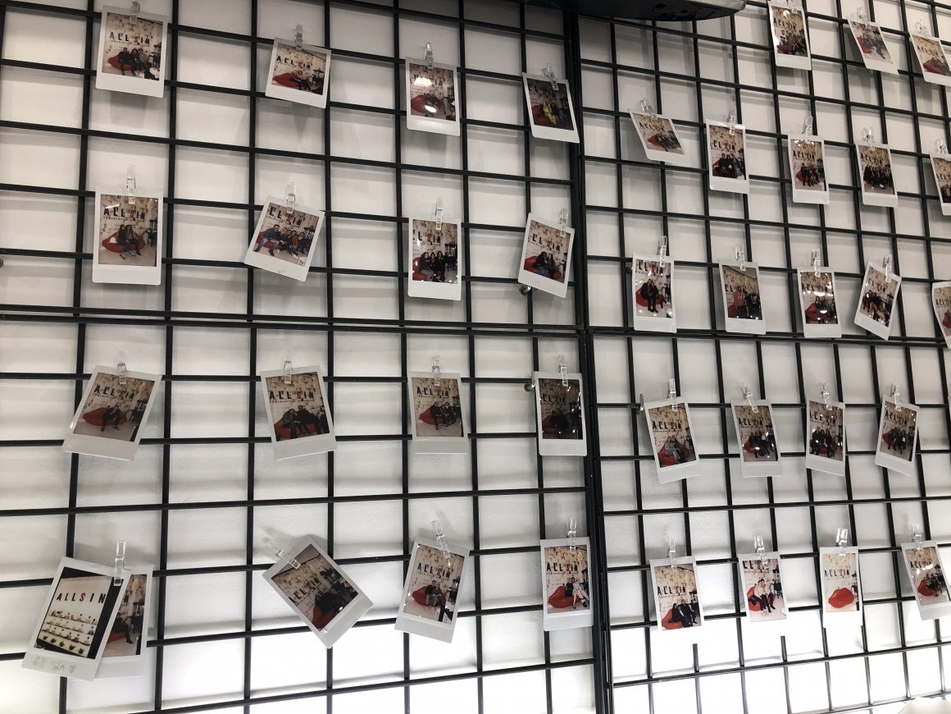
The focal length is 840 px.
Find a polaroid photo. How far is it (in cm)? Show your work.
Location: (75, 620)
Edge pixels: (53, 674), (98, 565)
Span in pixels = √((98 − 53)² + (674 − 565)²) = 118 px
Physical span ≈ 8.4 cm
Distance from the camera = focal length × physical span / span in pixels = 840 × 8.4 / 118 = 59.8 cm
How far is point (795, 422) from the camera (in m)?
0.818
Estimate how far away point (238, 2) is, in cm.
71.2
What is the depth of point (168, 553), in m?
0.640
